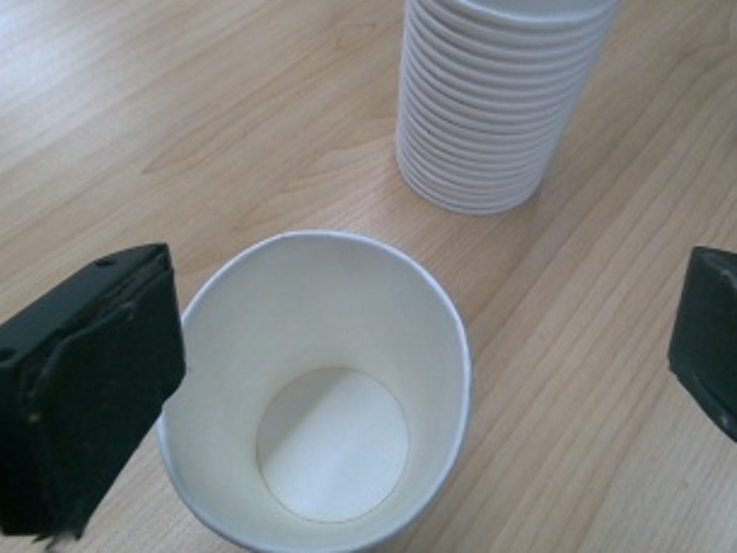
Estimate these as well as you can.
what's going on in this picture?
a robot gripper's dark fingers are around an empty white paper cup on a light wood table, with a stack of similar cups behind it.

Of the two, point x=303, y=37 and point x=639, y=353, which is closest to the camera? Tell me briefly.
Point x=639, y=353 is nearer the lens.

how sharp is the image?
a bit soft and grainy

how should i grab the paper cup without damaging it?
gently by the sides, so it doesn't crush

